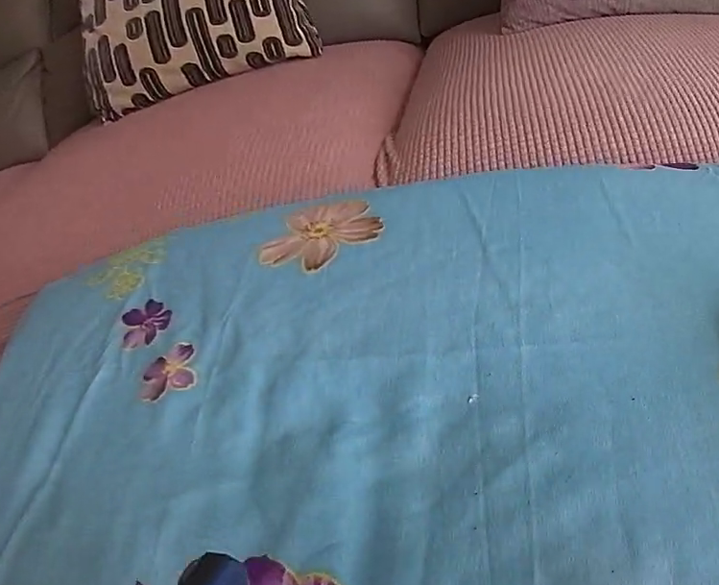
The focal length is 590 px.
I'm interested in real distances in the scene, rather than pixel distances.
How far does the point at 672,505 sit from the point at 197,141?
62.8 centimetres

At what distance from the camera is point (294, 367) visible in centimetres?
32.2

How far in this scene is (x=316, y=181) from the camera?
0.545 m

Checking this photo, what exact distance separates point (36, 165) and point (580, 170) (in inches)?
35.85

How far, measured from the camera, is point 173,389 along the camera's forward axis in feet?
1.104

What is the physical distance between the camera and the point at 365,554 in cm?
22.4

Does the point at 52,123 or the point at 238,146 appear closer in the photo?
the point at 238,146

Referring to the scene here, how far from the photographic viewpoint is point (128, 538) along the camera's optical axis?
261 millimetres

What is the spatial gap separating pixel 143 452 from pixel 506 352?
0.671ft

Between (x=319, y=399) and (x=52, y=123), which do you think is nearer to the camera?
(x=319, y=399)

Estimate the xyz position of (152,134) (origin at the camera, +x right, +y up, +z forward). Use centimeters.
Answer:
(-28.4, 21.5, 74.3)

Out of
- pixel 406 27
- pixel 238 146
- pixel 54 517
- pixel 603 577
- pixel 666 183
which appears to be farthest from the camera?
pixel 406 27

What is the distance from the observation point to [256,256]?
414mm

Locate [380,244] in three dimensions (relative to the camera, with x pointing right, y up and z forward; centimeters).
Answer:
(1.3, 3.1, 38.5)

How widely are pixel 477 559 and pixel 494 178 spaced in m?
0.285

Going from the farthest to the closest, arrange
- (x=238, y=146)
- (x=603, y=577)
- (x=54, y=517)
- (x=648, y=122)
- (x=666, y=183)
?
1. (x=238, y=146)
2. (x=648, y=122)
3. (x=666, y=183)
4. (x=54, y=517)
5. (x=603, y=577)

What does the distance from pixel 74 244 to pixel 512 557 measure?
571mm

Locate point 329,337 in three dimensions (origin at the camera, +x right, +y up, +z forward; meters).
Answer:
(-0.017, -0.025, 0.332)

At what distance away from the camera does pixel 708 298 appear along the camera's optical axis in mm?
276

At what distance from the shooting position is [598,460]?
22.5 centimetres

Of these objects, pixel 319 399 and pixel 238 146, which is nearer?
pixel 319 399

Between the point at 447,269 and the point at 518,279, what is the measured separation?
4.4 cm

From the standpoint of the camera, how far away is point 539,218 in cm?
36.4
